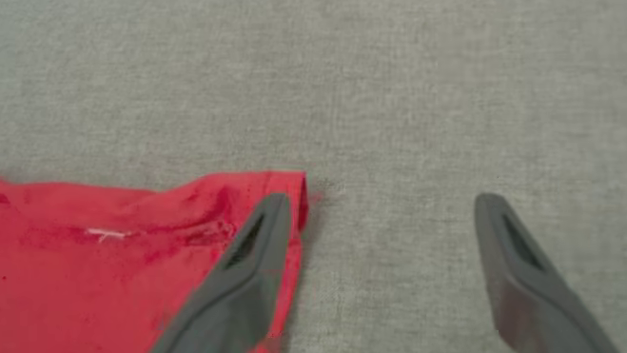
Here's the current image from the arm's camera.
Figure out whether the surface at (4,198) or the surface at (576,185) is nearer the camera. Should be the surface at (576,185).
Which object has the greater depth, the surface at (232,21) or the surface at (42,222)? The surface at (232,21) is more distant.
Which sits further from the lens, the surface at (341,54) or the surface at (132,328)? The surface at (341,54) is further.
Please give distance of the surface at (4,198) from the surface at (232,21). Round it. Around 13 cm, point to point.
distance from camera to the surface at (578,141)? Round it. 16 cm from the camera.
